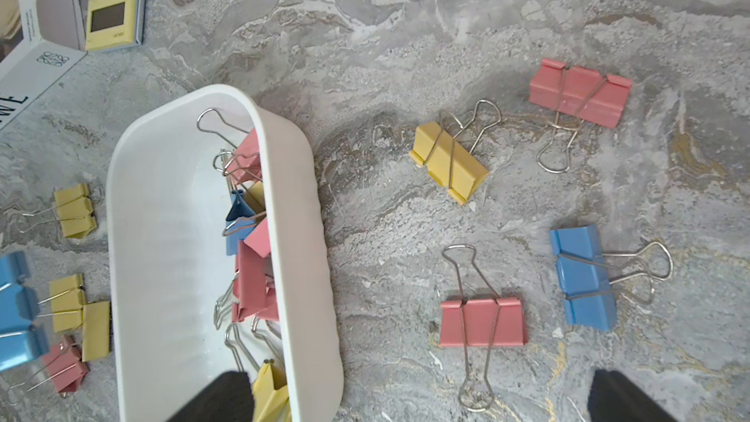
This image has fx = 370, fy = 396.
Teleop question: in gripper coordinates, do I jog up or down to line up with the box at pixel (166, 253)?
Down
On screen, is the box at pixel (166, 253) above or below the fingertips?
Above
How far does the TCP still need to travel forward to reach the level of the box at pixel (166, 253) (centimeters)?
18.8 cm
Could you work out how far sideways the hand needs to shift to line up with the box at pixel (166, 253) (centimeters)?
Left: 21.6 cm
